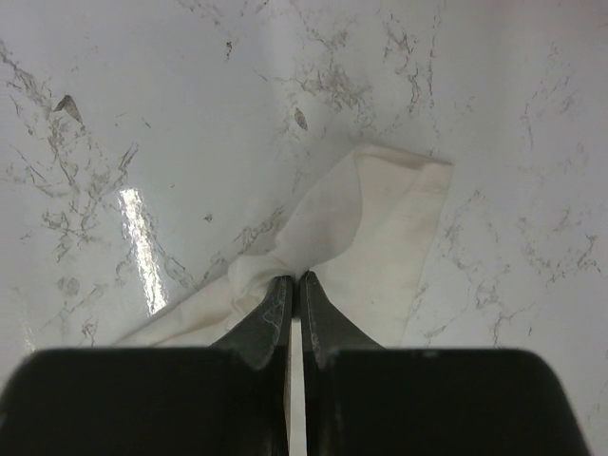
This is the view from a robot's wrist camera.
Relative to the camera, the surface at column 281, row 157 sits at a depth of 22.2 cm.
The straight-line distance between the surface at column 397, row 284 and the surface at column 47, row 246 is 21.9 cm.
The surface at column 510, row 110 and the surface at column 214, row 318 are 22.8 cm apart.
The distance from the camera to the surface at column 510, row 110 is 22.8 cm.
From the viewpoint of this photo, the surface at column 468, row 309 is 25.7 cm away.
